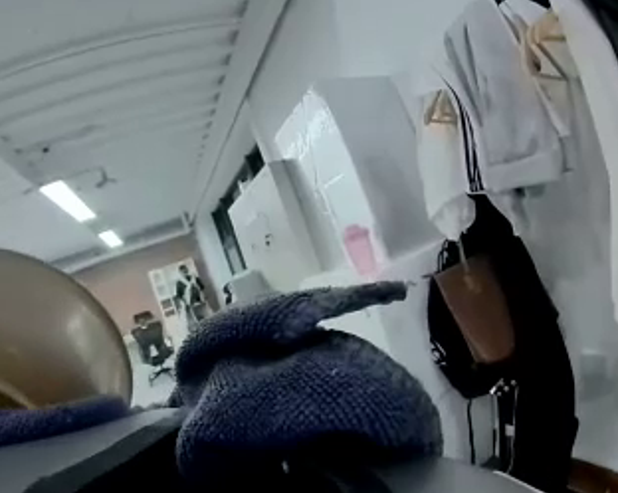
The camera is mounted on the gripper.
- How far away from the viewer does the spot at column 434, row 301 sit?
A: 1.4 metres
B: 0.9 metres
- B
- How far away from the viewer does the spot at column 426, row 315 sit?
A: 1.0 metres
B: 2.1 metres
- A
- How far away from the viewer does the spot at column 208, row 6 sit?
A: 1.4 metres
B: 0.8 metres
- A
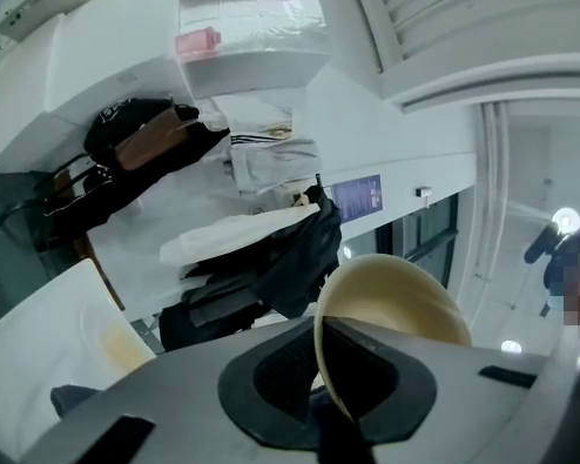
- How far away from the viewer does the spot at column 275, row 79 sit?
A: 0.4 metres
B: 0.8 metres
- B
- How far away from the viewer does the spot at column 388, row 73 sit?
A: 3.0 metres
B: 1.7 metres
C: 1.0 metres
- C
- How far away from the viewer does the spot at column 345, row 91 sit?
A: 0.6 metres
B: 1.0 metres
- B
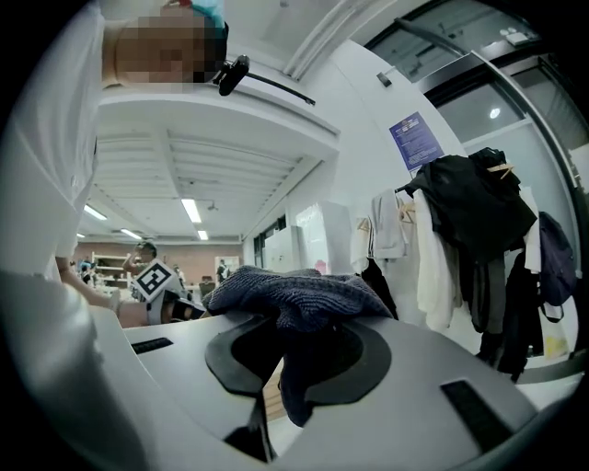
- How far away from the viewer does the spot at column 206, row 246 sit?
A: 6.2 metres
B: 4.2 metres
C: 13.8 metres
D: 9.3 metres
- B
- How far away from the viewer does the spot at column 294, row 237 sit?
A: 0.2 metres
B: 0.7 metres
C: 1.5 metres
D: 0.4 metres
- C
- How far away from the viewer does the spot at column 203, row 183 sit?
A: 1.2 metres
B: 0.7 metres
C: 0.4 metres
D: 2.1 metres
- D
